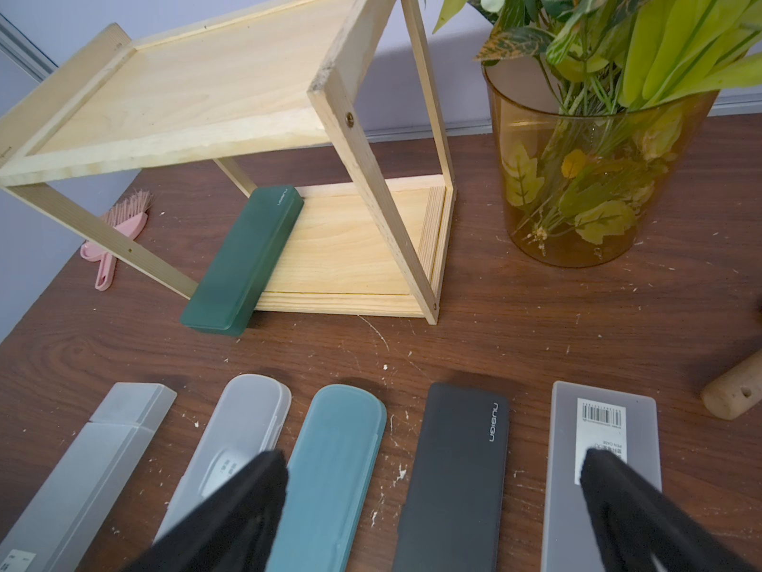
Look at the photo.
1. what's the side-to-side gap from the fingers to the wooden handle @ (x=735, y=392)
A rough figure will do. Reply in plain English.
Approximately 21 cm right.
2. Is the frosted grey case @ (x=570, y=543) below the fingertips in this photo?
Yes.
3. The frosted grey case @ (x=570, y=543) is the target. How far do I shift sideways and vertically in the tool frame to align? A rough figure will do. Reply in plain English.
You'd move 10 cm right and 15 cm down.
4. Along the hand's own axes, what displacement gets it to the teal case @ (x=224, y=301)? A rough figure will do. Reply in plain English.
Shift 23 cm left, 9 cm down and 27 cm forward.
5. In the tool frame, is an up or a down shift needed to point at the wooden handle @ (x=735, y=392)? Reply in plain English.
Shift down.
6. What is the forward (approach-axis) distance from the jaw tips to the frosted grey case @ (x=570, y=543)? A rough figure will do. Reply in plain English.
Around 6 cm to go.
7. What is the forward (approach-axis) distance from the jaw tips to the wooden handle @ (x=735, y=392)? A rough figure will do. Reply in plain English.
I'd say 10 cm.
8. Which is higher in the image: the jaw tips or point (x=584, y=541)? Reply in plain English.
In the image, the jaw tips appear higher than point (x=584, y=541).
